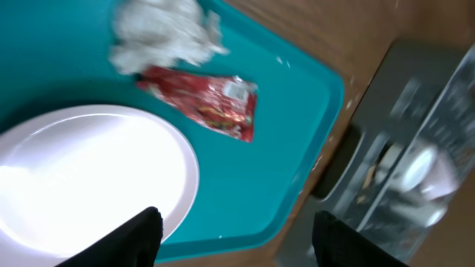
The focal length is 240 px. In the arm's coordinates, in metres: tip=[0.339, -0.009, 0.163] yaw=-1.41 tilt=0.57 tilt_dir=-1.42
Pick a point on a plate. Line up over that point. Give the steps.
Plate: pixel (99, 162)
Going straight down, the gripper lands at: (139, 101)
Gap right in the picture ≈ -0.045 m
Gap up in the picture ≈ -0.051 m
Picture right, in the arm's axes = (cos(yaw), sin(yaw)) = (cos(-1.41), sin(-1.41)) = (0.160, -0.987)
Picture up, in the arm's axes = (-sin(yaw), cos(yaw)) = (0.987, 0.160)
Move = gap right × picture right + gap up × picture up = -0.045 × (0.160, -0.987) + (-0.051) × (0.987, 0.160) = (-0.058, 0.036) m
New position = tip + move = (0.339, -0.009) + (-0.058, 0.036) = (0.281, 0.027) m
Length of the move = √((-0.058)² + 0.036²) = 0.068 m
Already lined up (within 0.02 m)? 0.068 ≥ 0.02, so no
